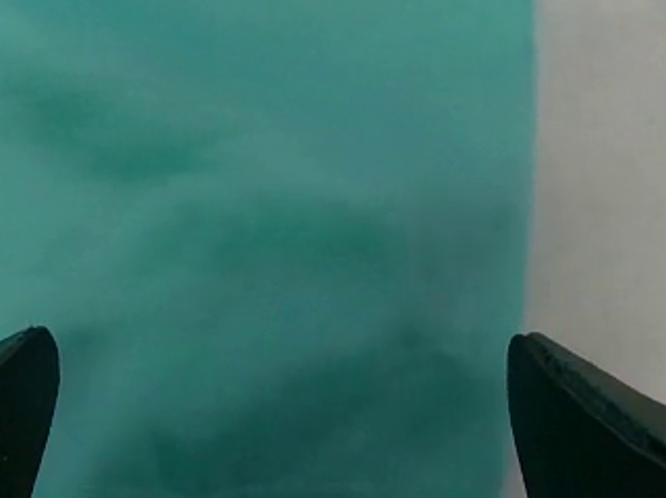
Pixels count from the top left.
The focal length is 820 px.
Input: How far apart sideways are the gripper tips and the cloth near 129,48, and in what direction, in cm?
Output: Maybe 3.6 cm left.
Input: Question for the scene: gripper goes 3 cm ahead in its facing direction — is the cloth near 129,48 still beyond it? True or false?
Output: True.
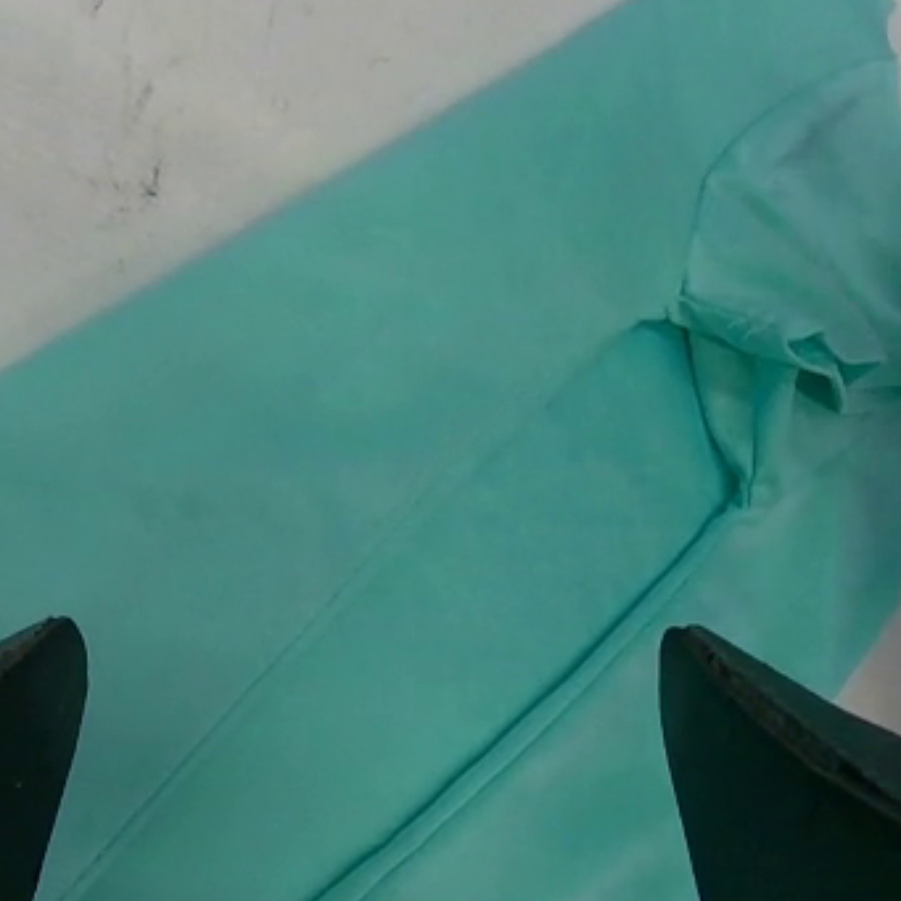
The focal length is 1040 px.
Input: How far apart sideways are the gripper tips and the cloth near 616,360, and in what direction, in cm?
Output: Maybe 7.1 cm right.
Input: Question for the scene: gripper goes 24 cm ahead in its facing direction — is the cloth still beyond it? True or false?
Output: False.
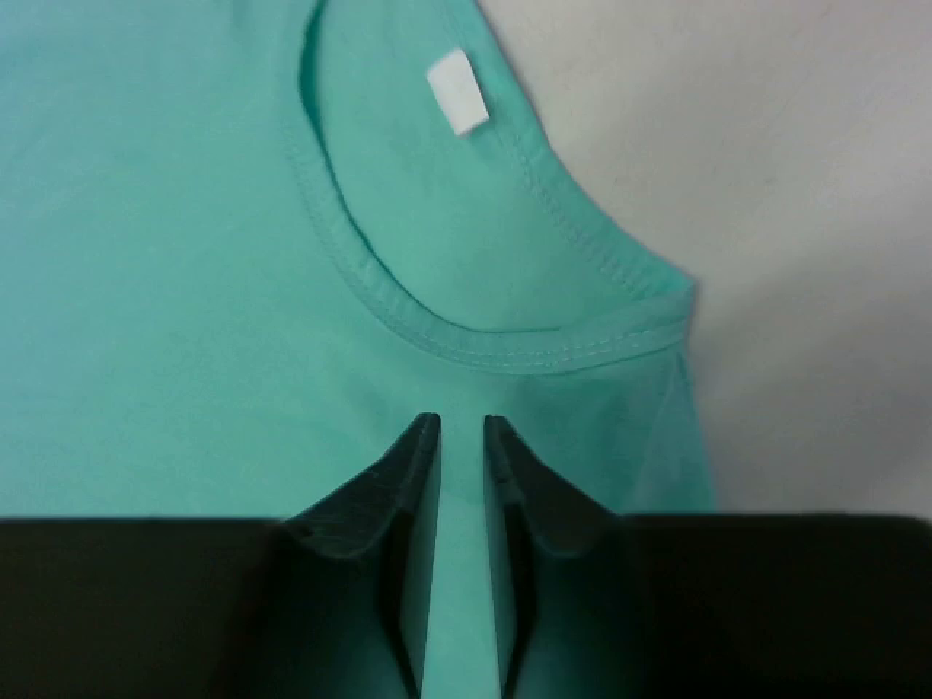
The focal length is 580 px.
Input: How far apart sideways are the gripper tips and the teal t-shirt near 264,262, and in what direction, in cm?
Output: Maybe 7.1 cm left.
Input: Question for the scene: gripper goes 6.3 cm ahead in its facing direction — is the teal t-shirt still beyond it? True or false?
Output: True.
